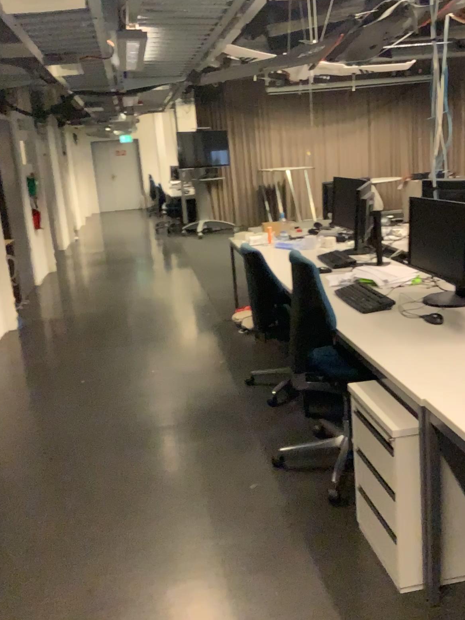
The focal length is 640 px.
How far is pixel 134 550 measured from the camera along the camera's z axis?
2.56 metres

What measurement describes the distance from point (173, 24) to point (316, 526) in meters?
2.45

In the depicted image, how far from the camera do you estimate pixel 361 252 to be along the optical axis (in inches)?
177

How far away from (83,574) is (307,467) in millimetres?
1106

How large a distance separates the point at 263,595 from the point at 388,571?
0.45 metres

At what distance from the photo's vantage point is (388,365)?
230 centimetres

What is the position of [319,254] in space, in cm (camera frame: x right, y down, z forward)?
(61, -39, 445)

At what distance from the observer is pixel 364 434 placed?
2359 millimetres

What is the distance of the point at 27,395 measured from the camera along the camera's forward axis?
14.2 feet

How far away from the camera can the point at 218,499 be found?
9.44 ft

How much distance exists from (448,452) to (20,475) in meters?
2.23

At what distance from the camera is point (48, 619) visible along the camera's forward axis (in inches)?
88.2

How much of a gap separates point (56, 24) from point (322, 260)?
7.28 ft

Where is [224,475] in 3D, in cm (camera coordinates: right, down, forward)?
(-4, 79, 308)

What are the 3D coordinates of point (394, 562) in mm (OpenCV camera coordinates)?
(567, 882, 2257)

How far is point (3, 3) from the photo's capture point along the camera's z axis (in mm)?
2009

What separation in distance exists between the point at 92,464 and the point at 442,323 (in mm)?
1869

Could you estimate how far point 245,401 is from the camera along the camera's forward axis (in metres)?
3.97
